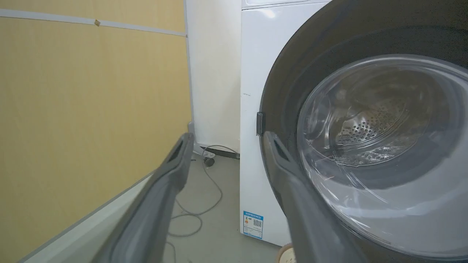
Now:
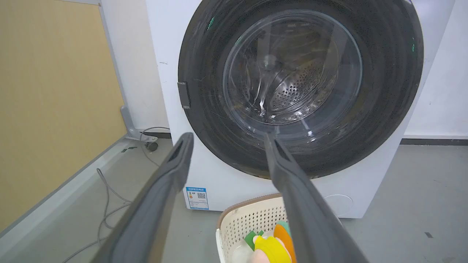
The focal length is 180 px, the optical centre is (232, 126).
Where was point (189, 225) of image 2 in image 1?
[240, 250]
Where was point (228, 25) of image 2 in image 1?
[314, 66]
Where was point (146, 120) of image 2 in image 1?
[207, 136]
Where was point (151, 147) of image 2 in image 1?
[209, 163]
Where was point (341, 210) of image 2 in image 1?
out of view
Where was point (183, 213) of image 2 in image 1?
[235, 236]
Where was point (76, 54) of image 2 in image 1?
[164, 77]
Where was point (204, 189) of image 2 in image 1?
[261, 217]
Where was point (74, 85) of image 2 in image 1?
[159, 102]
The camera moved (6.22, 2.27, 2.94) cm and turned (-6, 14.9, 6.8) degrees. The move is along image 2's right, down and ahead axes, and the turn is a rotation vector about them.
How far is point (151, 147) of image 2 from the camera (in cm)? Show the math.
In image 1: (209, 163)
Lens distortion: small
Corrected for the turn = (209, 163) rotated by (6, -14.9, -6.8) degrees = (163, 151)
Disparity in x = 163 - 151 = 12 px
Pixels from centre = 163 - 232 = -69 px
Depth = (focal length * move right - pixels from centre * move ahead) / disparity = (180 * 6.22 - (-69) * 2.94) / 12 = (1119.6 - (-202.86)) / 12 = 1322.46 / 12 = 110.2 cm
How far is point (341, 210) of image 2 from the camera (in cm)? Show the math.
In image 1: out of view, so can't triangulate
Depth by eye ≈ 58.0 cm
